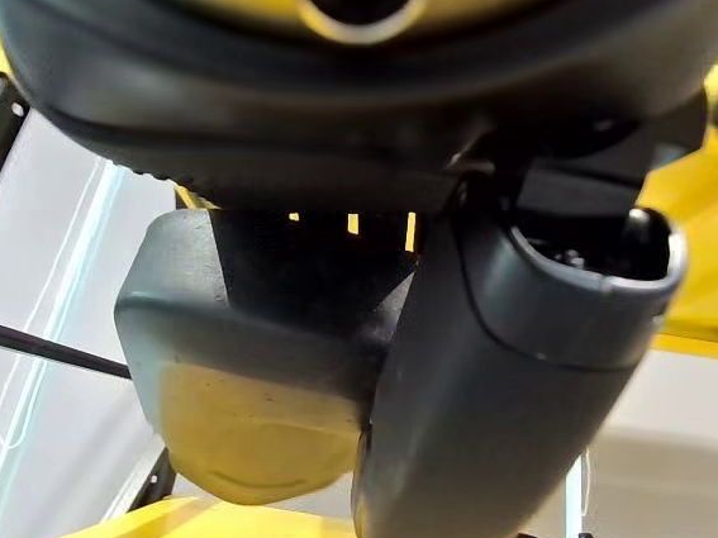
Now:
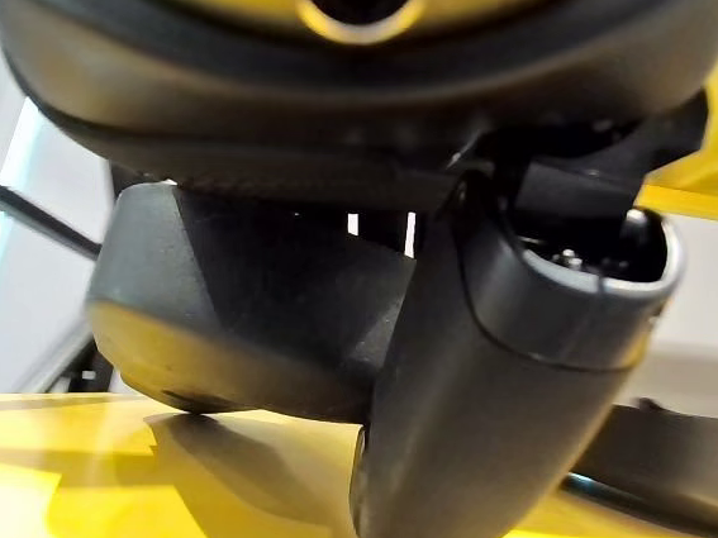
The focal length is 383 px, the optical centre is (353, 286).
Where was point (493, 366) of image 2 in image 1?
on the gripper
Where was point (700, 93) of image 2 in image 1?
on the gripper
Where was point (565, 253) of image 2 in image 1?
on the gripper
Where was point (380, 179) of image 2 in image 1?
on the gripper
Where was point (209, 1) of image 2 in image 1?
on the gripper
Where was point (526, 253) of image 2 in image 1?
on the gripper
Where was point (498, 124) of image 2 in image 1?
on the gripper
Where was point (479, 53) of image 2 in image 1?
on the gripper
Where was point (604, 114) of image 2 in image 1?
on the gripper
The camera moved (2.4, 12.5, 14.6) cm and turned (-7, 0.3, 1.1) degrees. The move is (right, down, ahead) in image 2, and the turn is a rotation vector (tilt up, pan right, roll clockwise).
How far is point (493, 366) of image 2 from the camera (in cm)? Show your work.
Match in image 1: it moves with the camera, so can't triangulate
Estimated depth ≈ 6.2 cm
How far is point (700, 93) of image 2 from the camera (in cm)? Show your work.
Match in image 1: it moves with the camera, so can't triangulate
Estimated depth ≈ 5.8 cm
